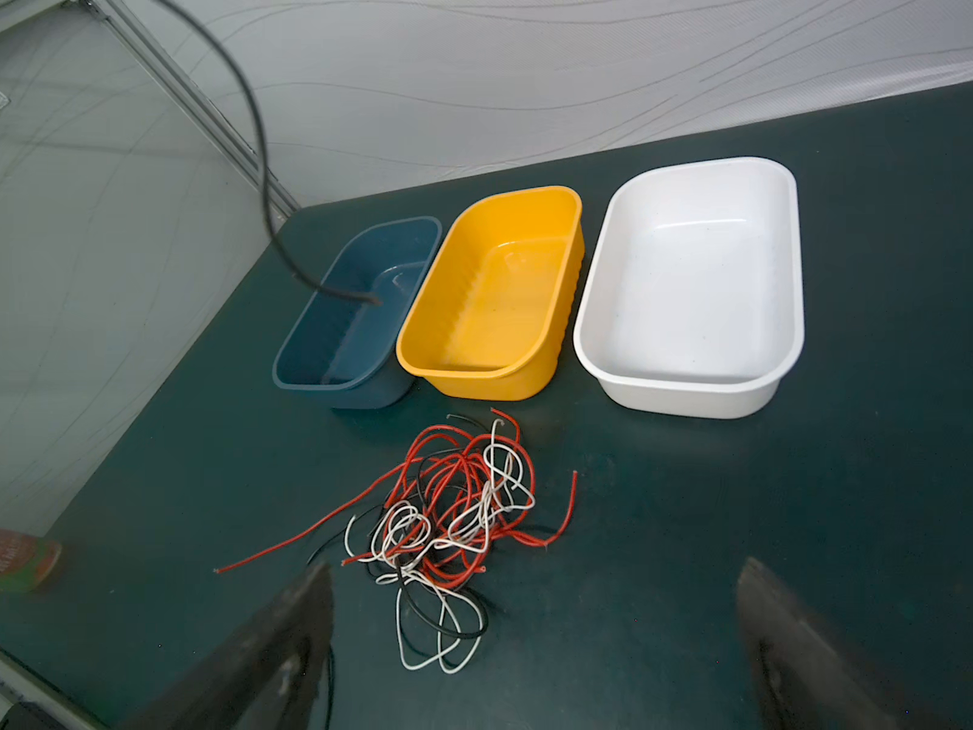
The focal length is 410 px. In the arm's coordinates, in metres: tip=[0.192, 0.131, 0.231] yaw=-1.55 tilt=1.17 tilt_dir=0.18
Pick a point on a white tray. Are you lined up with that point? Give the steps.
White tray: at (689, 285)
Spot straight below the gripper: (652, 657)
Error right in the image ≈ 0.089 m
Error up in the image ≈ 0.282 m
Image right, in the arm's axes = (cos(yaw), sin(yaw)) = (cos(-1.55), sin(-1.55)) = (0.021, -1.000)
Image up, in the arm's axes = (-sin(yaw), cos(yaw)) = (1.000, 0.021)
Move = error right · image right + error up · image up = 0.089 · (0.021, -1.000) + 0.282 · (1.000, 0.021) = (0.284, -0.083) m
Target = tip + move = (0.192, 0.131) + (0.284, -0.083) = (0.476, 0.048) m
Distance to move = √(0.284² + (-0.083)²) = 0.296 m
Lined up (within 0.02 m)? 0.296 ≥ 0.02, so no
